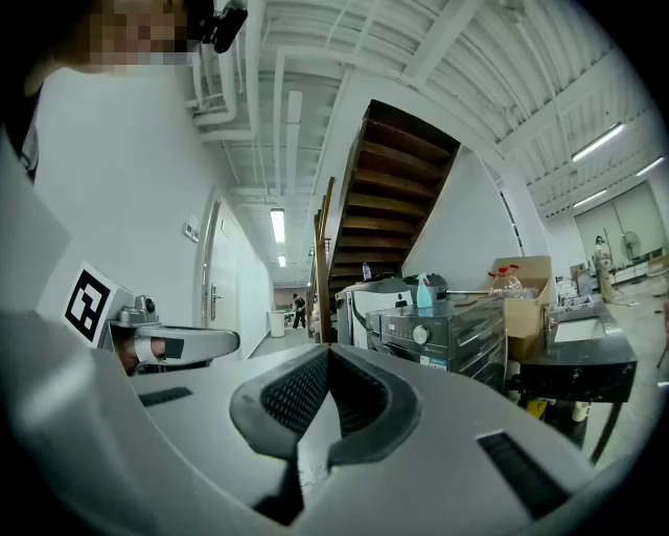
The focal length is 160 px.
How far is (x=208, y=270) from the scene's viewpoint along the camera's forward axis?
1212mm

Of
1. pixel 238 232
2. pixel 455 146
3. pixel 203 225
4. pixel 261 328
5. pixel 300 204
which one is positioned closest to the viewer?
pixel 203 225

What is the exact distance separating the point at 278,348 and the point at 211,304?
6.836ft

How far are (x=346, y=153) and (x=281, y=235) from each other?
195.3 cm

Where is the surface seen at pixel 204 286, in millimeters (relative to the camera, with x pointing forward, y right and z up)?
(1160, -1140, -171)

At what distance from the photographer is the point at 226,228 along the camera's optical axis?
1.640 meters

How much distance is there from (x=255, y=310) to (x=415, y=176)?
353.3cm

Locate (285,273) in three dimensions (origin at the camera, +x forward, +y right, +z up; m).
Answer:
(4.355, -1.354, -0.193)

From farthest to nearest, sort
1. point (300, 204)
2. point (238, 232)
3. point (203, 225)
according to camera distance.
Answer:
point (300, 204) > point (238, 232) > point (203, 225)

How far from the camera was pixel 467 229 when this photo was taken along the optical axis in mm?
1443

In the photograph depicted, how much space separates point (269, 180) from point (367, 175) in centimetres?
118.8

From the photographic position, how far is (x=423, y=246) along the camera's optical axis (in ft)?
6.775

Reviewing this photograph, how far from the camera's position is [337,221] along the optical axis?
71.78 inches

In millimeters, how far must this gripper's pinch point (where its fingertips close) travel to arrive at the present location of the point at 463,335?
585

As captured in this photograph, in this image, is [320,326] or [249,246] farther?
[249,246]

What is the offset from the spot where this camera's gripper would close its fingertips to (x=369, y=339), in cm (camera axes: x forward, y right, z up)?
(79.3, 22.4, -38.9)

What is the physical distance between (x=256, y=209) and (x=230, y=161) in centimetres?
123.2

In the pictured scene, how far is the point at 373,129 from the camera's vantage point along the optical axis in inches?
46.00

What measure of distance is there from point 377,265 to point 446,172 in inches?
64.99

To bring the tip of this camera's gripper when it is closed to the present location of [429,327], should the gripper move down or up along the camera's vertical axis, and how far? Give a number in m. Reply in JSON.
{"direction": "down", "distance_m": 0.156}

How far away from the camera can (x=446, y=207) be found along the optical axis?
1662mm

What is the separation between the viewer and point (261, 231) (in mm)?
3262

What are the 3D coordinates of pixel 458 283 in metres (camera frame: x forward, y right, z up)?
(1.569, 1.460, -0.191)

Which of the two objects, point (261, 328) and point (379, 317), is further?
point (261, 328)

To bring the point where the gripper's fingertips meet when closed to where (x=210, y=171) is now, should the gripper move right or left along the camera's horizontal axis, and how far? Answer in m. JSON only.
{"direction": "left", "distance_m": 1.187}

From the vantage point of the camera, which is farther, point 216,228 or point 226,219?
point 226,219

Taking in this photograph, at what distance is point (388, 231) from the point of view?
2067mm
